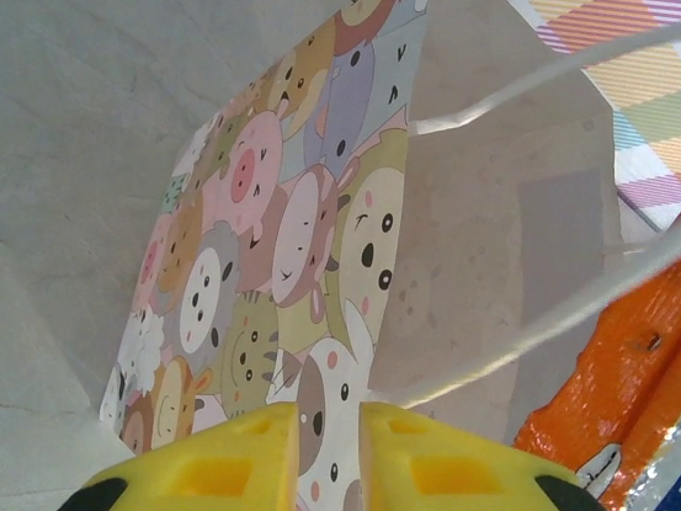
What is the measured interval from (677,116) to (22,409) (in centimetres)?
75.3

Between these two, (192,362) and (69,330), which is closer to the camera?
(192,362)

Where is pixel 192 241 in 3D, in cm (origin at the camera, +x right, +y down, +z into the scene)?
(-8.0, -0.7, 25.9)

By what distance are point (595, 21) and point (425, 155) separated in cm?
36.8

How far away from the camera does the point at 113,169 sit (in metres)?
0.337

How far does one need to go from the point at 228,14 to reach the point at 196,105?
0.088 m

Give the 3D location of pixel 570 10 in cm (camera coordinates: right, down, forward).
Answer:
(24.7, -26.3, 51.5)

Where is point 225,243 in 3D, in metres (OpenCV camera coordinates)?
(-0.054, -0.006, 0.228)

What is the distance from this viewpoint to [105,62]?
1.101 feet

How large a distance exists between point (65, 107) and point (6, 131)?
40 millimetres

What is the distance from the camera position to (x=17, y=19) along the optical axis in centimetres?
30.4

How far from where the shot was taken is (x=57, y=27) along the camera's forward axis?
31.8 centimetres

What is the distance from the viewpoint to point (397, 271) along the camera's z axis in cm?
32.4

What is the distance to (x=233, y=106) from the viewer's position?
11.07 inches

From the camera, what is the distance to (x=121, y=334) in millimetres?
335

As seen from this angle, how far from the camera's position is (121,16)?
13.51 inches

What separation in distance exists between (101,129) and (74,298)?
0.391ft

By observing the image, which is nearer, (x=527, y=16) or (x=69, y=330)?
(x=69, y=330)

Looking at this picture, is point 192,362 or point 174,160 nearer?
point 192,362

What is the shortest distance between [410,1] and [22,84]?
27.6 cm

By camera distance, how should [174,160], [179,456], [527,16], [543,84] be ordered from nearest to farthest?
[179,456] → [543,84] → [174,160] → [527,16]

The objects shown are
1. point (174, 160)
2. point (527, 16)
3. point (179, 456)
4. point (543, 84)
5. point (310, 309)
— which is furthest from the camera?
point (527, 16)

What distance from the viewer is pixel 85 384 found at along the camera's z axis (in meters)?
0.320
